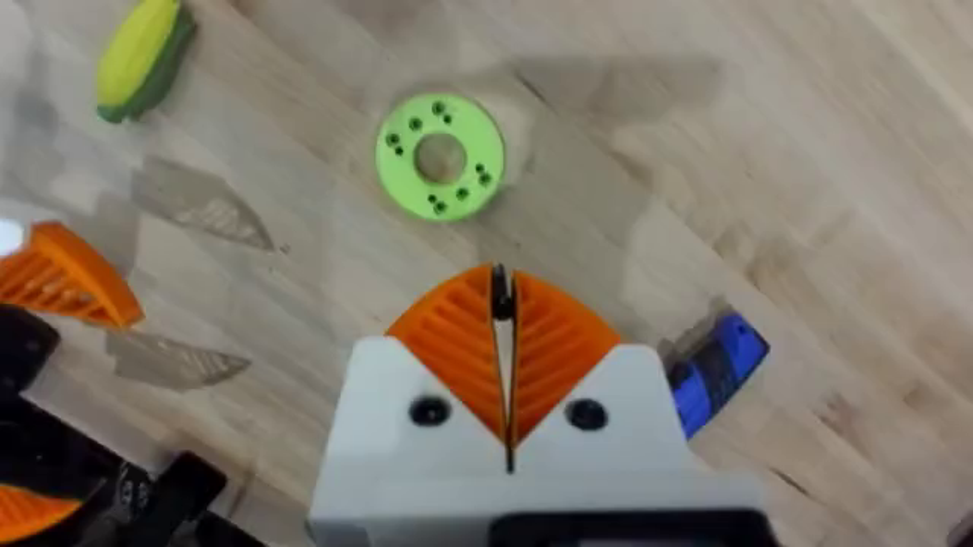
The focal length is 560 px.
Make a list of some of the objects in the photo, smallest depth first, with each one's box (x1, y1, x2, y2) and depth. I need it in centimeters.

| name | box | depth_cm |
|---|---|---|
| green ring with holes | [376, 94, 505, 222] | 37.9 |
| blue and black object | [669, 311, 769, 439] | 42.1 |

